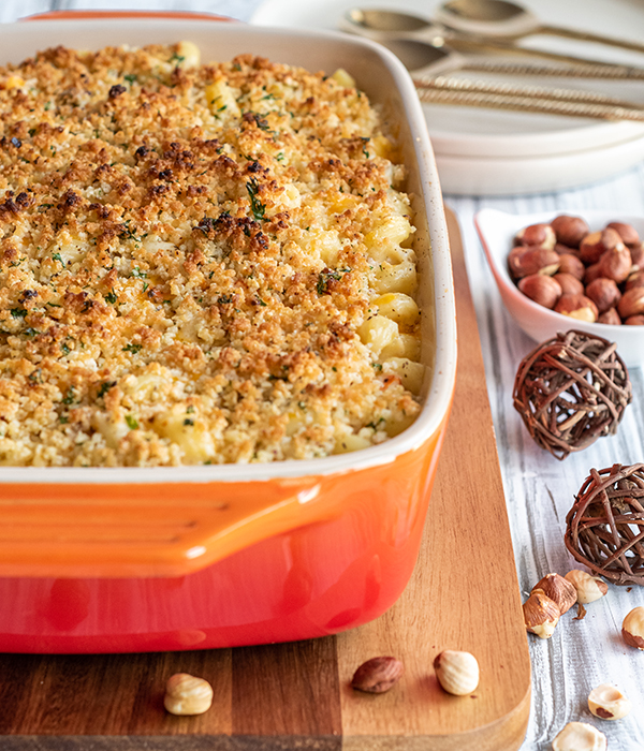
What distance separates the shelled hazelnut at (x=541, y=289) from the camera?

52.7 centimeters

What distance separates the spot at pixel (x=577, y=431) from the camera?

48.3 centimeters

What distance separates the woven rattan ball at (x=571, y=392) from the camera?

47.5 centimeters

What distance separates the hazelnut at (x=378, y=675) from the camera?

39.4 centimeters

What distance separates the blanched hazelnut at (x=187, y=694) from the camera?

38.8 centimeters

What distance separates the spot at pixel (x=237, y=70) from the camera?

51.3 centimeters

